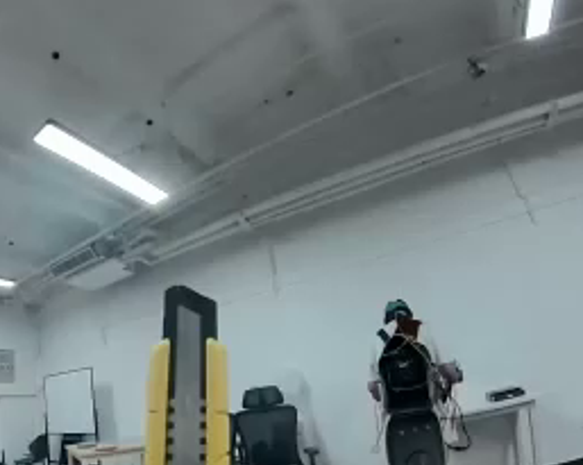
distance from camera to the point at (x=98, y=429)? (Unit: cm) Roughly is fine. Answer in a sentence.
The z-distance from the camera to the point at (x=98, y=429) is 332 cm.
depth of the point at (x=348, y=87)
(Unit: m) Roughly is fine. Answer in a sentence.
The z-distance from the camera to the point at (x=348, y=87) is 3.34 m.
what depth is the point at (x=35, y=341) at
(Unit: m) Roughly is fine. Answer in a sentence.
From the lens, the point at (x=35, y=341) is about 4.09 m away.
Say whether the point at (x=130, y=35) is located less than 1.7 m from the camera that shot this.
No.
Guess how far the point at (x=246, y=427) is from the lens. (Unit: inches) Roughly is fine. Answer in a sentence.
The point at (x=246, y=427) appears at a camera distance of 89 in.
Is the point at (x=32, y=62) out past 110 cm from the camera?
Yes.
